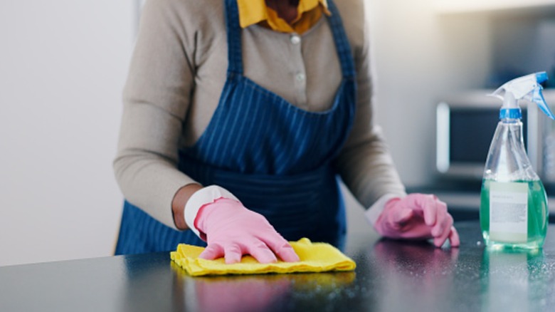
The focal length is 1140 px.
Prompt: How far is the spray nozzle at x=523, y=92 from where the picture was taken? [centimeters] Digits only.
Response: 178.0

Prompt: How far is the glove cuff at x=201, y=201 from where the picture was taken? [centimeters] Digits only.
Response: 178.3

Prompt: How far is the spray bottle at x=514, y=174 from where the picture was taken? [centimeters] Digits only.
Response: 179.0

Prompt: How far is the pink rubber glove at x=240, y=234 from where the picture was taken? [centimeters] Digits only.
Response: 165.0

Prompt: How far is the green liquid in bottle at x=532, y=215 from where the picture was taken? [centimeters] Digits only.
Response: 177.5

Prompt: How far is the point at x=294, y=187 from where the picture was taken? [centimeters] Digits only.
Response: 212.4

